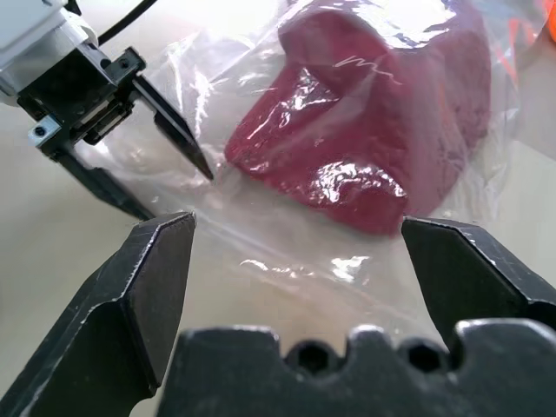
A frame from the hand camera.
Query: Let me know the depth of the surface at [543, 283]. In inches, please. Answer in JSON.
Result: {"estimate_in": 2.4}
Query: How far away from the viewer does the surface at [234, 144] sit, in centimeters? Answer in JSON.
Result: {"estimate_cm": 20.9}
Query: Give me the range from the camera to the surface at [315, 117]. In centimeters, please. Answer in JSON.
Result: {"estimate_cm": 19.4}
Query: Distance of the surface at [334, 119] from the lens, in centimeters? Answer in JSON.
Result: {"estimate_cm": 18.9}
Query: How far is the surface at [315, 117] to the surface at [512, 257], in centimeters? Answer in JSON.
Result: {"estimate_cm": 14.3}
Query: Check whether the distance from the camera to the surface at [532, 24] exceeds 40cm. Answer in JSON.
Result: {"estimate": false}
